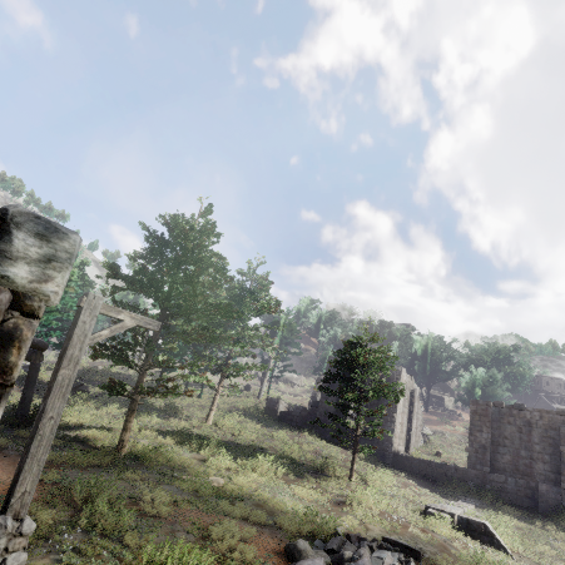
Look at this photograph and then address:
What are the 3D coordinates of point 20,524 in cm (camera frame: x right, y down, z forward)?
(-389, 362, 617)

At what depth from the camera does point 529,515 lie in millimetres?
21890

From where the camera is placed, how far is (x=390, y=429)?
28.0 m

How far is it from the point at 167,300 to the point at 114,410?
9333mm

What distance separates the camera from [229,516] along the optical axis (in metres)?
11.6

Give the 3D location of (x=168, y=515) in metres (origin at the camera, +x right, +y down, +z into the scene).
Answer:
(-2.92, 6.04, 10.53)

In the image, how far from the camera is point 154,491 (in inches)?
467

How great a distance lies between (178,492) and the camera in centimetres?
1253

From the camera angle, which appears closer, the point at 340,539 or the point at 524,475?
the point at 340,539

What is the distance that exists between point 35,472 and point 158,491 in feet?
19.1

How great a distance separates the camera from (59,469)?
42.4ft

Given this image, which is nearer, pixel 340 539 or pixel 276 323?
pixel 340 539

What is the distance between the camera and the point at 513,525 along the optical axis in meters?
19.4

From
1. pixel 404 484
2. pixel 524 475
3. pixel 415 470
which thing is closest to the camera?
pixel 404 484

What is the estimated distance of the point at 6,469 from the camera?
11.9 m

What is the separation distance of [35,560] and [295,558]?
18.2 feet

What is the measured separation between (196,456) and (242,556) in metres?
9.15

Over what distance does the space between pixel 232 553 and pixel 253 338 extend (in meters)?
17.8

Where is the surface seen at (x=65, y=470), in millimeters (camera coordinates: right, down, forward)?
(-6642, 5810, 12669)

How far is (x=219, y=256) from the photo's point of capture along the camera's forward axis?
61.3 feet

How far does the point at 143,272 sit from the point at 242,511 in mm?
9004

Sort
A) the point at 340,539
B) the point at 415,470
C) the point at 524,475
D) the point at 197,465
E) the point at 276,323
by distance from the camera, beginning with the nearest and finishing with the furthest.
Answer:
the point at 340,539 → the point at 197,465 → the point at 524,475 → the point at 415,470 → the point at 276,323
